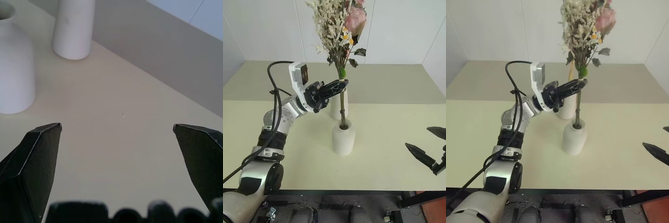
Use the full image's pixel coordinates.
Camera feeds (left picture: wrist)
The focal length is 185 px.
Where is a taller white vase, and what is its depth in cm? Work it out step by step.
Pixel: (73, 31)
Endpoints: (54, 25), (92, 30)
Span in the image = √((92 − 54)² + (30 − 25)²) = 38 px
Real span ≈ 7.3 cm
Depth = focal length × real span ÷ span in the image = 185 × 7.3 ÷ 38 = 35.5 cm
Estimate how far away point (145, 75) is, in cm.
44.9
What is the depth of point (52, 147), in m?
0.089
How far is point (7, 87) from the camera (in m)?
0.237
